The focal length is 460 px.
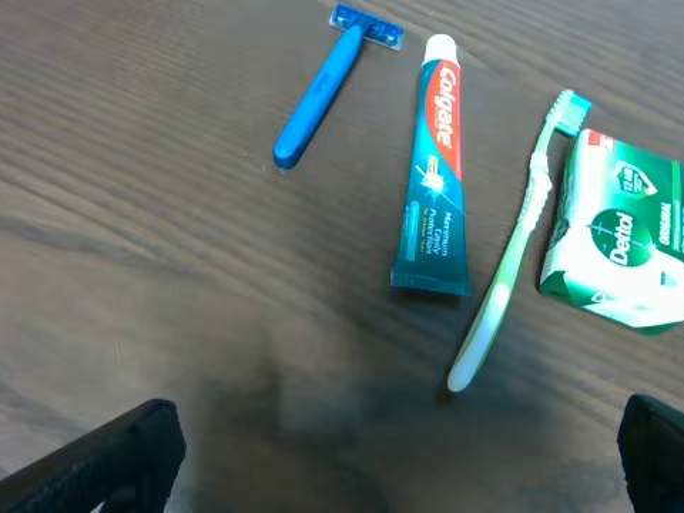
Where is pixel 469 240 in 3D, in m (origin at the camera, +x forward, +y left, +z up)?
(0.209, -0.059, 0.008)

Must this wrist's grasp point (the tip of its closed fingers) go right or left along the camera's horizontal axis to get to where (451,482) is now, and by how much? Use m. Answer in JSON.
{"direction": "right", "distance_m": 0.030}

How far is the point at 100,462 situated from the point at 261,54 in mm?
226

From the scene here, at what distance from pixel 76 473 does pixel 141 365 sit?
0.111 metres

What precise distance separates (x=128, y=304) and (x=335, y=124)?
0.410 ft

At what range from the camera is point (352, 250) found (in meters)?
0.202

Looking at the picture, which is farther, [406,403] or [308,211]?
[308,211]

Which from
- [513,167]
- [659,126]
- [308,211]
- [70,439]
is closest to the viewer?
[70,439]

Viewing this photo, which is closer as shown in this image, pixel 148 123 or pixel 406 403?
pixel 406 403

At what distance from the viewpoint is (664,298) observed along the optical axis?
0.566 feet

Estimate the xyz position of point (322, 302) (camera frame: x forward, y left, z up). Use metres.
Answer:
(0.190, 0.007, -0.019)

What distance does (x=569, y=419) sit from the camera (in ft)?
0.573

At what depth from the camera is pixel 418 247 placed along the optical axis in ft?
0.636

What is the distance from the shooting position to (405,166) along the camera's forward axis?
0.740ft

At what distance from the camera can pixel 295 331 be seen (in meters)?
0.184

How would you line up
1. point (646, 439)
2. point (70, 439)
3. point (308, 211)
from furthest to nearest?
1. point (308, 211)
2. point (70, 439)
3. point (646, 439)

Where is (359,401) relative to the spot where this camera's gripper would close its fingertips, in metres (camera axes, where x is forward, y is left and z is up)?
(0.079, 0.002, -0.020)

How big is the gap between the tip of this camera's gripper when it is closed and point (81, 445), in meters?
0.053

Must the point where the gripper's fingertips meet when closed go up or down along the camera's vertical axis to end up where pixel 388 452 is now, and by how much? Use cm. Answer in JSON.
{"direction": "down", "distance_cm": 3.7}

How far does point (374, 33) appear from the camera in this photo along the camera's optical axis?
0.258 m

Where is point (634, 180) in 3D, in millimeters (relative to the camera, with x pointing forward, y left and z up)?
(196, -132, 35)

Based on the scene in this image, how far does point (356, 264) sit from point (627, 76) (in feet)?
0.723

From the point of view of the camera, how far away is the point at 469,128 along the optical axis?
0.240 m

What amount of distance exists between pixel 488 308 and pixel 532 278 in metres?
0.033

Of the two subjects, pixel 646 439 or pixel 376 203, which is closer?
pixel 646 439

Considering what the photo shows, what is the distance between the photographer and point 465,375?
17.3 centimetres

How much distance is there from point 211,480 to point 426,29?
259 mm
